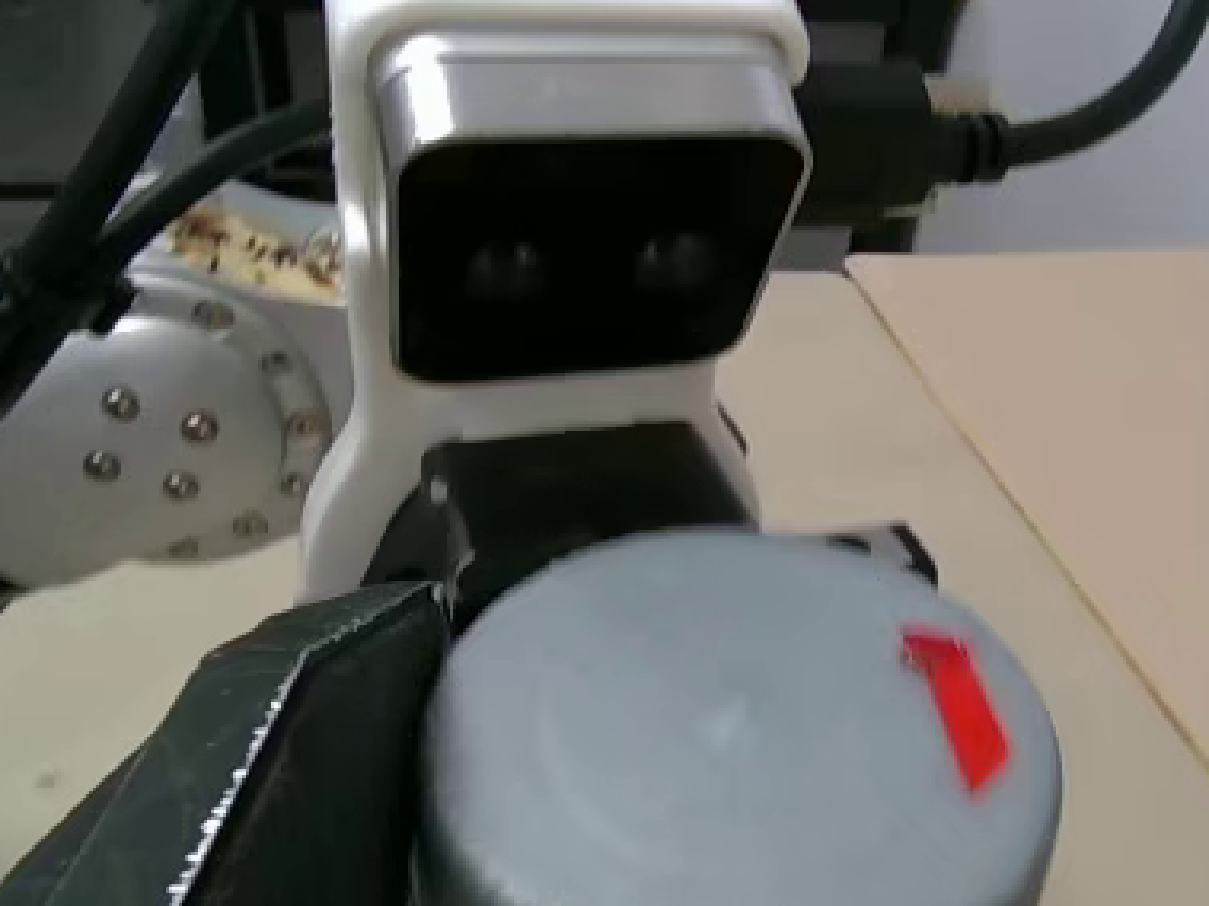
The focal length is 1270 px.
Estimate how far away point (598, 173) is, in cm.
11.8
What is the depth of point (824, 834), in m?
0.081
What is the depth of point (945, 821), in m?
0.084
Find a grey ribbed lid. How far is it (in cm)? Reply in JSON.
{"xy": [728, 866], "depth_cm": 7.9}
